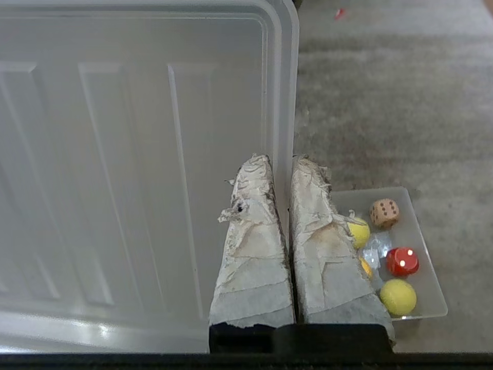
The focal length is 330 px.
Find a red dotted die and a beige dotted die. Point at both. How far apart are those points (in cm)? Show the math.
Red dotted die: pixel (402, 261), depth ≈ 65.8 cm
Beige dotted die: pixel (384, 212), depth ≈ 70.9 cm
Offset in the image plane ≈ 9.5 cm
Depth offset = 70.9 − 65.8 = 5.1 cm
Straight-line distance = √(offset in the image plane² + depth offset²) = √(9.5² + 5.1²) = 10.8 cm
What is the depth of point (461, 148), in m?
0.855
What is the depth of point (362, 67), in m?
1.013
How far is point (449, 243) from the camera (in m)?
0.730
